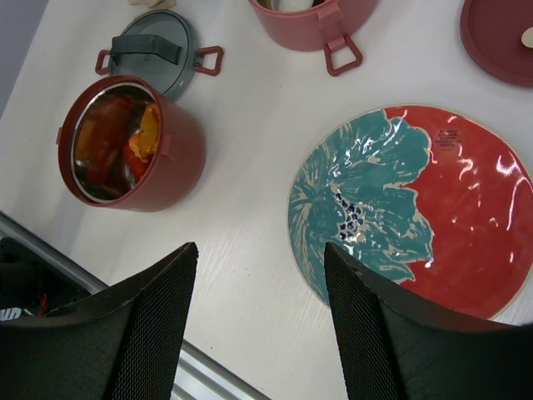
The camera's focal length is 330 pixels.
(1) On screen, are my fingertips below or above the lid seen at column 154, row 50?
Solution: below
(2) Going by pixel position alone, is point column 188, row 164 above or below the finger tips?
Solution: above
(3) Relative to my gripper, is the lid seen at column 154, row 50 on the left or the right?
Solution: left
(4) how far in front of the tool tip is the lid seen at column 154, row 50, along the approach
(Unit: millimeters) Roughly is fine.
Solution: 322
